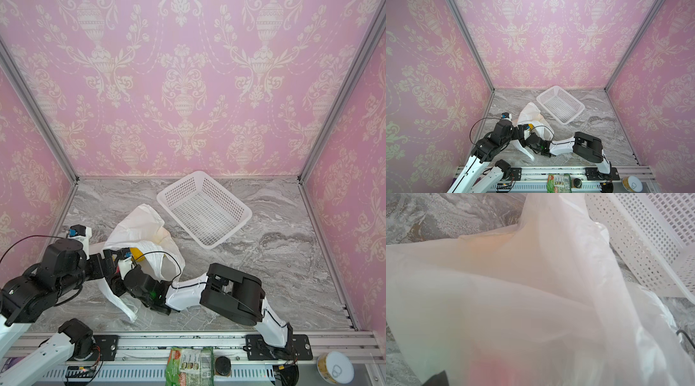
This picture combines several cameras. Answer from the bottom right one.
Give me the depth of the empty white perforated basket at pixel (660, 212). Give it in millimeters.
523 millimeters.

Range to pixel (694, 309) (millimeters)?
491 millimeters.

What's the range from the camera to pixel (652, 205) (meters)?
0.524 meters.

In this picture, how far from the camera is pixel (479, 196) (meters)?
0.384 meters.

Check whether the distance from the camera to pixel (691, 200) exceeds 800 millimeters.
No.

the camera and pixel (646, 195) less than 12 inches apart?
No.

